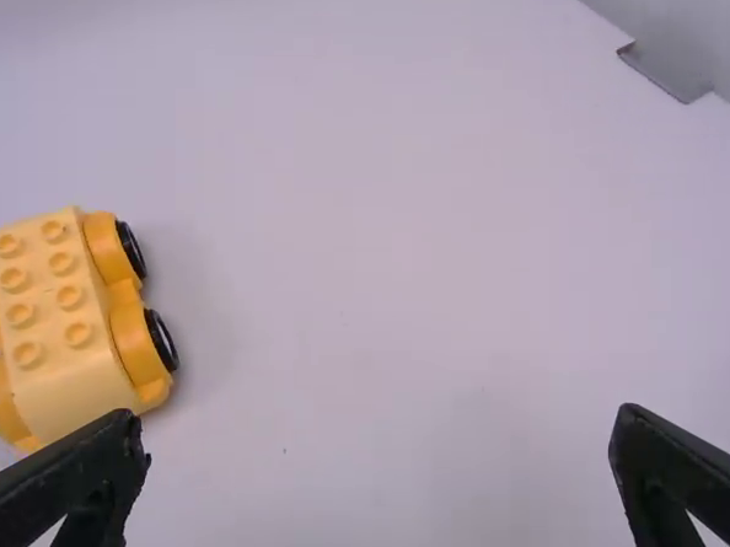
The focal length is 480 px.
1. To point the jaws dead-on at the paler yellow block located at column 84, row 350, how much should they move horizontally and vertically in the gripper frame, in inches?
Left 3.9 inches / down 1.0 inches
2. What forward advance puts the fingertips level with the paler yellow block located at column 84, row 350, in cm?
6.1 centimeters
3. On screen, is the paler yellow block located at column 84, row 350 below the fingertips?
No
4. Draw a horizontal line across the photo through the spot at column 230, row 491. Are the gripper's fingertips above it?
Yes
